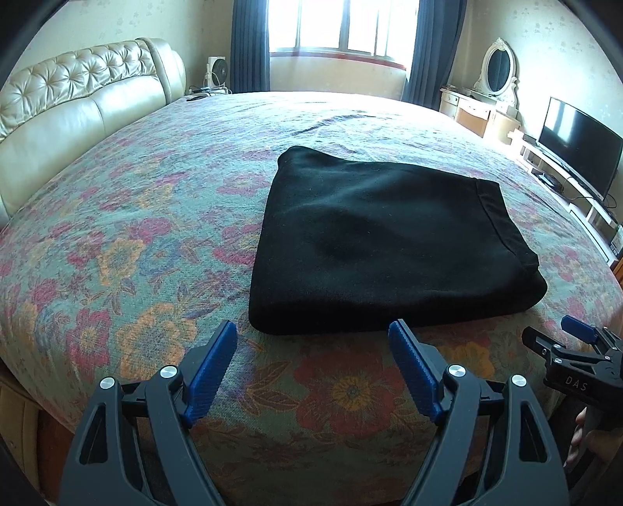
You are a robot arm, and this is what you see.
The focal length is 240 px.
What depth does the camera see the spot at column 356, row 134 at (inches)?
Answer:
21.9 in.
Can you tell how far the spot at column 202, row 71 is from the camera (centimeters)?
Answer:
178.0 cm.
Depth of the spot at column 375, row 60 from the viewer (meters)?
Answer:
2.170 m.
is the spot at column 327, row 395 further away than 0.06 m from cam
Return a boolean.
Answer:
True
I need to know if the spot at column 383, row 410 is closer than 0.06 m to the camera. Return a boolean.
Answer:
False
